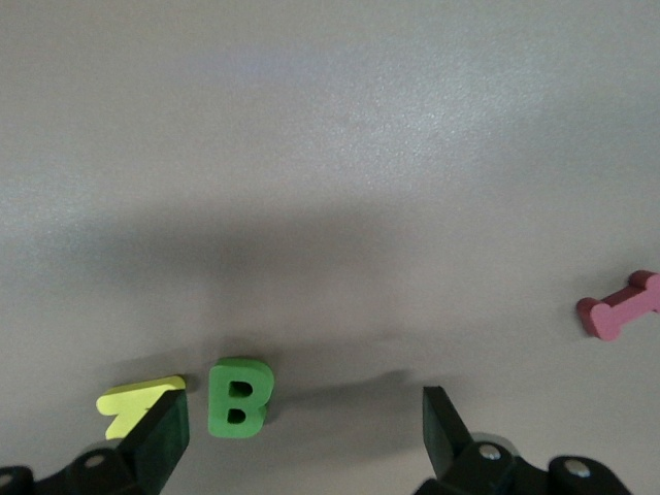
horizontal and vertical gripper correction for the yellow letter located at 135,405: left by 6.9 centimetres / down by 0.3 centimetres
